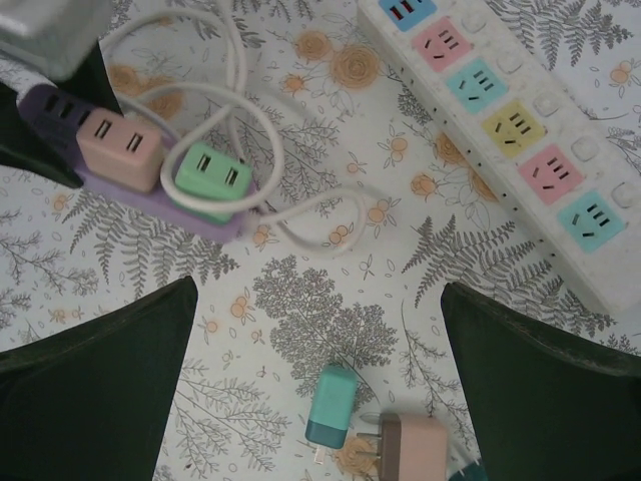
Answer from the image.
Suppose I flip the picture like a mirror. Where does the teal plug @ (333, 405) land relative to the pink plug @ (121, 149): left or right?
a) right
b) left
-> b) left
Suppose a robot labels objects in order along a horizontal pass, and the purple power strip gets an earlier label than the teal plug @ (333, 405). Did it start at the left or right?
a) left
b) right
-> a) left
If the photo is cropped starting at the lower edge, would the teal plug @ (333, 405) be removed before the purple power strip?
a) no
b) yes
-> b) yes
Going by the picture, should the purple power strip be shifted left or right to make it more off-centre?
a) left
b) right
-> a) left
